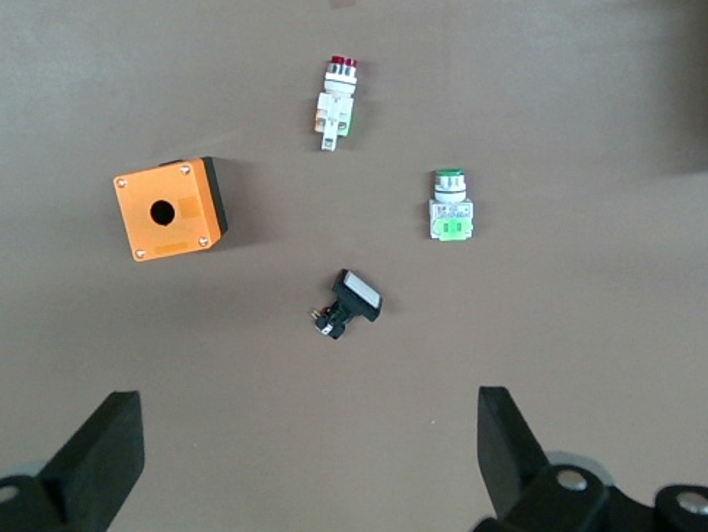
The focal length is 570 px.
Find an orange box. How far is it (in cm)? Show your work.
Pixel: (171, 202)
Edges: (124, 221), (221, 198)
Size in pixels = sqrt((221 - 124)^2 + (221 - 198)^2) = 100 px
True size: about 8.7 cm
Distance = focal length * true size / size in pixels = 570 * 8.7 / 100 = 49.6 cm
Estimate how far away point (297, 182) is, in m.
0.55
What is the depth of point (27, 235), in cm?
56.5
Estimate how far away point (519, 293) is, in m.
0.56
